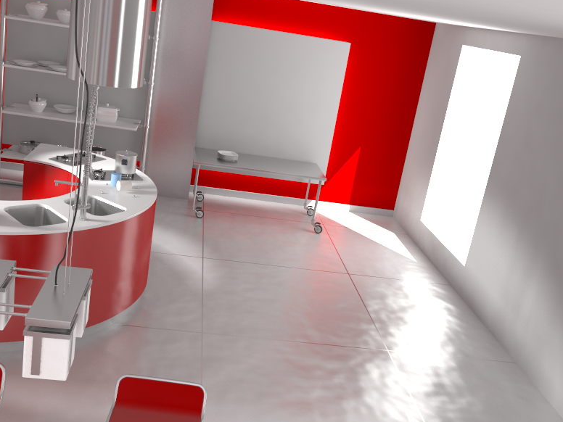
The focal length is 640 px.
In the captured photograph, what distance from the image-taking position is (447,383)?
4.90m

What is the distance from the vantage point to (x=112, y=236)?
178 inches

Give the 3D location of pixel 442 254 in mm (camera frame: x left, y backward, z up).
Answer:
(-1763, -7089, -471)

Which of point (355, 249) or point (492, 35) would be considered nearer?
point (492, 35)

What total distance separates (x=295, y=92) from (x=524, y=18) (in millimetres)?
5165

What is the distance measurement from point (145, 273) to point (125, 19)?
2.04 meters

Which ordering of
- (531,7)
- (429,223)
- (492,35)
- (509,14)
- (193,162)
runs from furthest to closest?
1. (429,223)
2. (193,162)
3. (492,35)
4. (509,14)
5. (531,7)

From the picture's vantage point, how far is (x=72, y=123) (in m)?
7.70

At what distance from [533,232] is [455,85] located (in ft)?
8.44

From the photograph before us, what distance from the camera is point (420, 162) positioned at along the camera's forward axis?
808 cm

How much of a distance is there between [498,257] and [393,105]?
3.11 m

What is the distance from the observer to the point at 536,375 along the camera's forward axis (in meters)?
5.08

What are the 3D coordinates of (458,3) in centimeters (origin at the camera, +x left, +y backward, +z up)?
(-68, -247, 80)

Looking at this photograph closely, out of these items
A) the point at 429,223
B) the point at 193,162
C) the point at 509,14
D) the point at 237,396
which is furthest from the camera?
the point at 429,223

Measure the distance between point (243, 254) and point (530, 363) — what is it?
2891mm

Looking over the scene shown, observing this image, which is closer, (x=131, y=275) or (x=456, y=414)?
(x=456, y=414)

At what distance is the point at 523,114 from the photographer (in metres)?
5.74

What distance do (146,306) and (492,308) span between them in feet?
10.1

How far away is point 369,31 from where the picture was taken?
8049 millimetres

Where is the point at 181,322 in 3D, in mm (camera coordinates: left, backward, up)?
(796, -5090, -881)

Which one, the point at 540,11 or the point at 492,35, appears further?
the point at 492,35

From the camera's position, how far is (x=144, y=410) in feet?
9.11

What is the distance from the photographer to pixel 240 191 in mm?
8510
